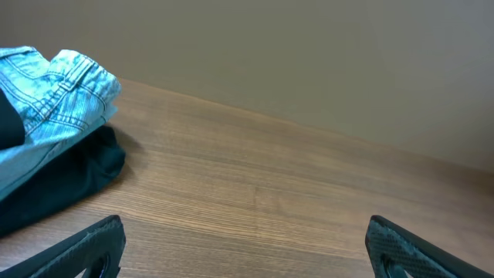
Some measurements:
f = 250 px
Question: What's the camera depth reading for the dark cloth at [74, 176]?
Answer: In camera coordinates, the dark cloth at [74, 176] has a depth of 274 millimeters.

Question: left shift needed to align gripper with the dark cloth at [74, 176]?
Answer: Yes

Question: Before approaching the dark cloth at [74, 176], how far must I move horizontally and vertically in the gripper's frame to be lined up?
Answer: In the gripper frame, pointing the fingers straight at the dark cloth at [74, 176] calls for a shift of 190 millimeters left and 84 millimeters down.

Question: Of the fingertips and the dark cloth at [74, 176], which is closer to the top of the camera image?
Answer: The dark cloth at [74, 176] is closer to the top edge than the fingertips.

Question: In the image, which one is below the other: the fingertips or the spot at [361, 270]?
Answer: In the image, the spot at [361, 270] is below the fingertips.

